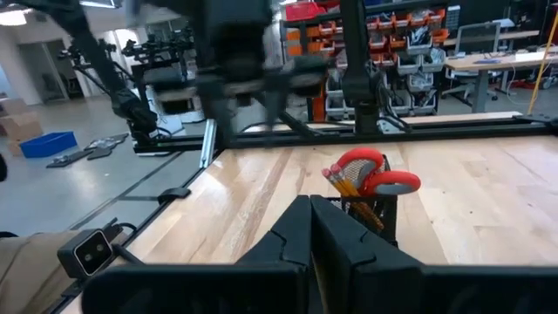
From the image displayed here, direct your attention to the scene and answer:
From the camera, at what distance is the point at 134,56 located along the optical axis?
3.084 m

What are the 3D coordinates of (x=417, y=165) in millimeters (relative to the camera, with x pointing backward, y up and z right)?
(-522, -11, 252)

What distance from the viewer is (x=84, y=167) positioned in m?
3.213

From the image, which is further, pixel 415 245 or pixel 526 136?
pixel 526 136

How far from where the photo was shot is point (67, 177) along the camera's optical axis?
2996 mm

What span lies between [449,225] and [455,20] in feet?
12.807

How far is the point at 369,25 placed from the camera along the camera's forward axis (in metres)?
2.040

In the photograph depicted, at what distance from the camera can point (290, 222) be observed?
3.15 inches

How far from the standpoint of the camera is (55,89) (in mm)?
4644

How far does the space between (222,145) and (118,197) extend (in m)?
2.107

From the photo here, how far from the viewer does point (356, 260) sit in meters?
0.059

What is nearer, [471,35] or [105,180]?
[105,180]

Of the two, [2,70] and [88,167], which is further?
[2,70]

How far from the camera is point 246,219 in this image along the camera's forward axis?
43.0 centimetres

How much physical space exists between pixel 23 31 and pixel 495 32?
648.6 cm

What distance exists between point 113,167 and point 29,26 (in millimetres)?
3145

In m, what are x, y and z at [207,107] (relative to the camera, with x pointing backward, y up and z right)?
(-0.279, 0.051, -0.072)

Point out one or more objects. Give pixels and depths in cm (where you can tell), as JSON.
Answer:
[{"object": "red-handled scissors", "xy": [375, 174], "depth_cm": 24.0}, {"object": "orange pencils", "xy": [346, 192]}]
